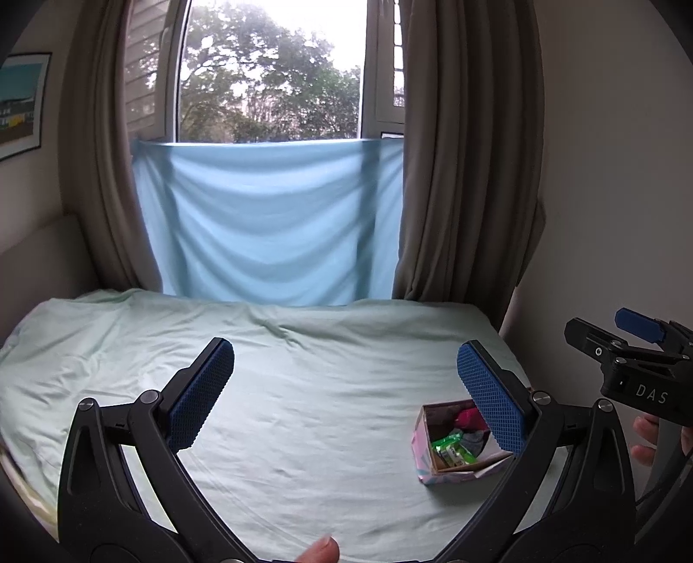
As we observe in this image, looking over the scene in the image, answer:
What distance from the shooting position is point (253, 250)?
3.565 feet

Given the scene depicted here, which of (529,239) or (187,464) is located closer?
(187,464)

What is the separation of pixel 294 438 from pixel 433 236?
0.73 m

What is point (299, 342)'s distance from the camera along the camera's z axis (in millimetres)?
788

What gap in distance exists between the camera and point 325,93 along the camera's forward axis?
916 millimetres

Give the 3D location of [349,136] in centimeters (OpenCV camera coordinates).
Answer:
(2.5, -56.8, 99.3)

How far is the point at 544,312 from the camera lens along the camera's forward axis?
2.394 ft

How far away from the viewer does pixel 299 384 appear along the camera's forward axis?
25.37 inches

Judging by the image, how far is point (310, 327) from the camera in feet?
2.71

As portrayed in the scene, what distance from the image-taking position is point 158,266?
1.08 m

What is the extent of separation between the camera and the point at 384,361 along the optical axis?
2.392 ft

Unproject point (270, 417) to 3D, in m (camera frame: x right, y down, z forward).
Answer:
(-0.173, 0.343, 0.544)

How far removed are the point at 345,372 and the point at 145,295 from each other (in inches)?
35.92

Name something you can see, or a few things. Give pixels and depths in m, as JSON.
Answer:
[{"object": "small open cardboard box", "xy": [422, 455], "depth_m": 0.422}, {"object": "pale green sheet", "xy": [282, 390], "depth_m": 0.623}]

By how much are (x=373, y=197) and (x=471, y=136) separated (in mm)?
456

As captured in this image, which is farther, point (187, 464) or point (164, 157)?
point (164, 157)

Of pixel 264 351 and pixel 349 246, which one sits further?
pixel 349 246

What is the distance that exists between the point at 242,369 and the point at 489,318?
98.3cm
